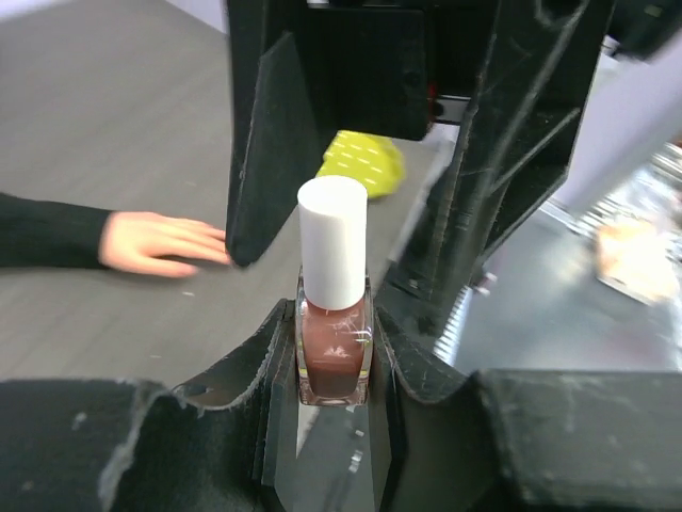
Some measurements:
(1) Seen from the camera, which is farther off, the black sleeve or the white cap?
Solution: the black sleeve
(2) The white cap, length end to end?
Solution: 0.034 m
(3) How wide is the bottle seen at column 335, row 314 from the gripper's point of view?
Solution: 0.020 m
